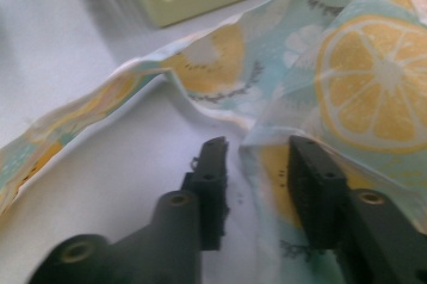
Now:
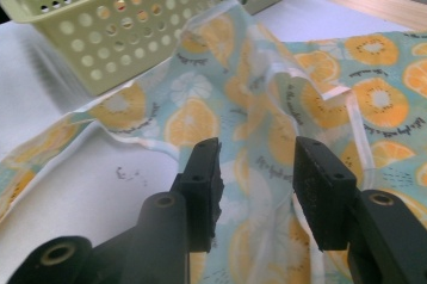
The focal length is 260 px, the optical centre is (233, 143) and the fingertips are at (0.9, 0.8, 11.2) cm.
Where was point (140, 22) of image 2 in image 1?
out of view
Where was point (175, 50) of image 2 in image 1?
out of view
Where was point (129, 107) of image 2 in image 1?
[218, 61]
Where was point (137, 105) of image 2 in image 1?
[231, 60]
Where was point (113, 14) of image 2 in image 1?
out of view
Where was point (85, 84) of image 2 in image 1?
[148, 7]
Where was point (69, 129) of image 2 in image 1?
[126, 81]
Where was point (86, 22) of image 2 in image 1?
out of view
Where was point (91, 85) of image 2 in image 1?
[157, 10]
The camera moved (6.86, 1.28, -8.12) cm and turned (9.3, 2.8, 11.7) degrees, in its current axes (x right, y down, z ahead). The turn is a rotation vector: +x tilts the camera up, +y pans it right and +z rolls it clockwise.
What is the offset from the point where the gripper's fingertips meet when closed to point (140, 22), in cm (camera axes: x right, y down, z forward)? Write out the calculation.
Same point in image 1: out of view, so can't triangulate
Depth by eye: about 23.1 cm
Right of the camera: about -8.4 cm
Down from the camera: about -10.9 cm
From the fingertips = (right, down, depth) - fingertips = (-8.4, -10.9, 23.1) - (0.9, 0.8, 11.2) = (-9.3, -11.7, 11.9) cm
Is that point where the fingertips would close? no
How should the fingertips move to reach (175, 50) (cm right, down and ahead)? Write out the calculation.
Same point in image 1: out of view, so can't triangulate
Depth by eye: about 22.0 cm
Right of the camera = (x - centre x) * depth / focal length = (175 - 233) * 22.0 / 260 = -4.9 cm
Down from the camera = (y - centre y) * depth / focal length = (50 - 143) * 22.0 / 260 = -7.9 cm
From the fingertips = (right, down, depth) - fingertips = (-4.9, -7.9, 22.0) - (0.9, 0.8, 11.2) = (-5.8, -8.7, 10.8) cm
Is that point where the fingertips would close? no
